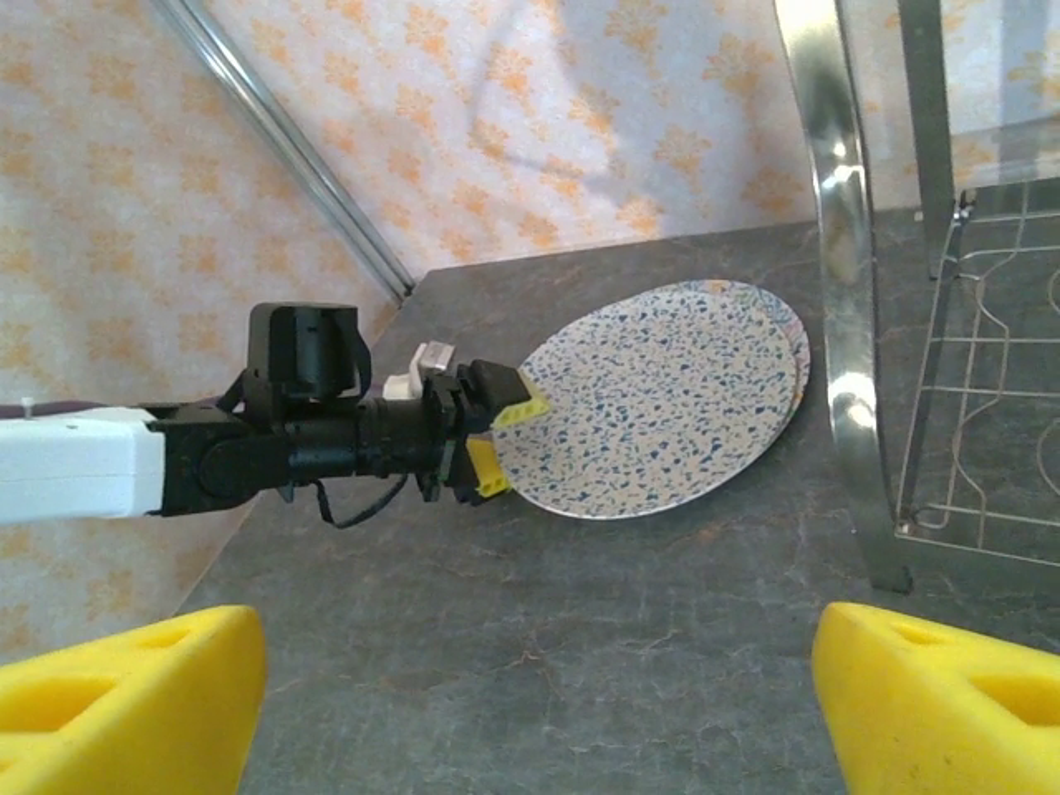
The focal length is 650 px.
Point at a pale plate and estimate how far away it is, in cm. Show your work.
Location: (671, 385)
Endpoints: (501, 458), (792, 349)
Apparent size = sqrt((792 - 501)**2 + (458 - 349)**2) = 311 px
Real size ~ 25.1 cm
Depth = focal length * real size / apparent size = 650 * 25.1 / 311 = 52.5 cm
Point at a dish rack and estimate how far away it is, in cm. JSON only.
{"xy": [973, 512], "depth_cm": 36.6}
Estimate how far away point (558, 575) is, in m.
0.480
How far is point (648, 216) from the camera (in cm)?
69.8
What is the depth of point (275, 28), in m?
0.722
